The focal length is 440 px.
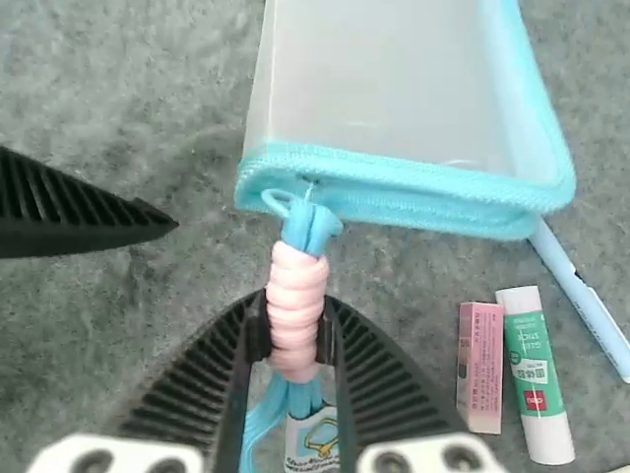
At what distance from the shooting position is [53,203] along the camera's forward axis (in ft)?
0.325

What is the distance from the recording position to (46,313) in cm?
19.8

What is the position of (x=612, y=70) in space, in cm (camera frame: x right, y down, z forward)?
(17.6, -10.2, 27.1)

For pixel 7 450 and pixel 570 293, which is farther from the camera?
pixel 570 293

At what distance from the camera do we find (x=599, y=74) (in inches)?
10.56

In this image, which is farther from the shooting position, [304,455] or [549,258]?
[549,258]

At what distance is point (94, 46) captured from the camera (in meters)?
0.224

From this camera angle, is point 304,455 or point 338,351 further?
point 304,455

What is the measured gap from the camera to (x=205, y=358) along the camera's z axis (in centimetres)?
9.9

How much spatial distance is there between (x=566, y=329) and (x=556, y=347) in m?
0.011

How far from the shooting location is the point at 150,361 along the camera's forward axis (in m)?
0.200

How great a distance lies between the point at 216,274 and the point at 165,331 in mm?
34

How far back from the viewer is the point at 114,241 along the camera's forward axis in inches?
4.40

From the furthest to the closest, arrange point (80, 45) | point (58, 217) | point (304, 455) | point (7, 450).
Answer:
point (80, 45)
point (7, 450)
point (304, 455)
point (58, 217)

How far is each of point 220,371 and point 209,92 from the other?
0.565ft

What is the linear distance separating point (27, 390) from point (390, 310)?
0.166 meters

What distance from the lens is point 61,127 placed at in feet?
0.703

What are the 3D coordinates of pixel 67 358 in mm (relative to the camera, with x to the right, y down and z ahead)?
(-113, 53, 196)

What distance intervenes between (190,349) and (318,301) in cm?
3.9

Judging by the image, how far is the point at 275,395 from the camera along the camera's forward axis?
5.24 inches

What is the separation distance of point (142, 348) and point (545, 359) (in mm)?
185

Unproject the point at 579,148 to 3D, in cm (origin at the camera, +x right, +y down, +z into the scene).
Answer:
(14.5, -5.1, 25.4)

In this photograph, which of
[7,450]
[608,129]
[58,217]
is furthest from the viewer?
[608,129]
